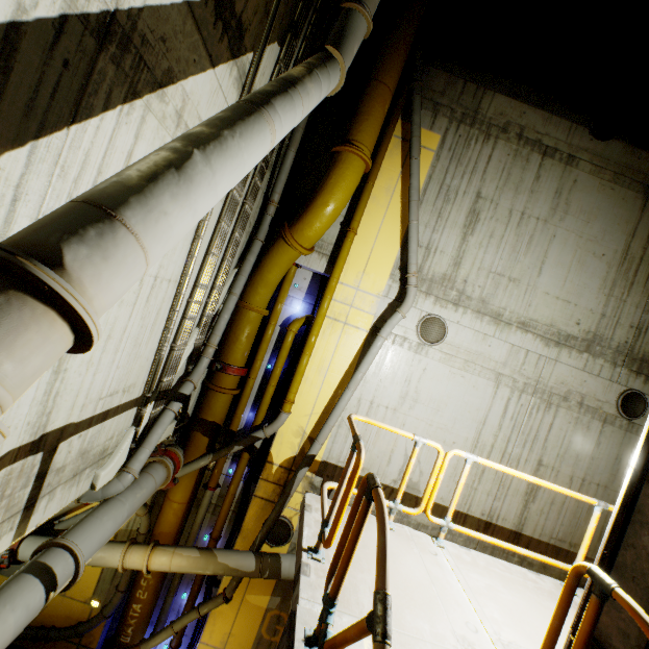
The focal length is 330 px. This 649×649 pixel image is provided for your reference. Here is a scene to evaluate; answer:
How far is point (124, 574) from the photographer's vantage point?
27.1ft

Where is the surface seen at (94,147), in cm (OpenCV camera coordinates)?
(-197, -151, 286)

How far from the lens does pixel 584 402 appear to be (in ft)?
28.9

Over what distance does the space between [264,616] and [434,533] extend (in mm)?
4924

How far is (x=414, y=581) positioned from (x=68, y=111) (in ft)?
17.9

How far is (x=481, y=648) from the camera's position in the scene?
3.12m

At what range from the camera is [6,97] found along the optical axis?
6.85 ft

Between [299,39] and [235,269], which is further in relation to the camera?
[235,269]

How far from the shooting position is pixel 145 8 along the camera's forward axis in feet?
9.38

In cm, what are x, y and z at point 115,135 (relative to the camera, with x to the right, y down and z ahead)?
(-190, -171, 303)

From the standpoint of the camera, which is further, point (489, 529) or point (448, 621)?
point (489, 529)

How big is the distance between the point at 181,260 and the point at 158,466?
160 inches

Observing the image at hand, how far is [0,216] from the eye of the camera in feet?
7.56

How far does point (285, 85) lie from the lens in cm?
362

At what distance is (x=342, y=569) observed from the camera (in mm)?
2530

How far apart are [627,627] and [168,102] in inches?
243

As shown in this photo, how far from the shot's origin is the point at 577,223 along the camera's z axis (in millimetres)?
8777

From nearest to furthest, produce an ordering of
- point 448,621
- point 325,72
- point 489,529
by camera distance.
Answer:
point 448,621 → point 325,72 → point 489,529

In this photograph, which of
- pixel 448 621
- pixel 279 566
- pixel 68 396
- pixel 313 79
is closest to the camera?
pixel 448 621

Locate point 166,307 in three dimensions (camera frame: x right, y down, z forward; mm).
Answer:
(-2491, -262, 5247)

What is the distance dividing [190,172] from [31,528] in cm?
459

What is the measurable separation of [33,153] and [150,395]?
158 inches

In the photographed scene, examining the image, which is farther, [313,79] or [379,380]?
[379,380]
